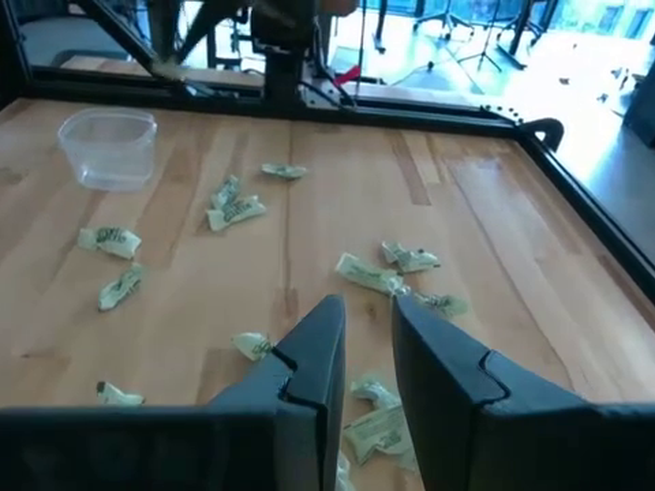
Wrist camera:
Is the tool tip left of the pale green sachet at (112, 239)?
no
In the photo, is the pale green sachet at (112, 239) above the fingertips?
yes
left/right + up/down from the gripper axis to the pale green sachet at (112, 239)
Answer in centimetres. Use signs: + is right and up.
[-20.5, -7.6]
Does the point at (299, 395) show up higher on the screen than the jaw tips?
no
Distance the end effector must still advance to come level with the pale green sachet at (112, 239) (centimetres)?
26.5
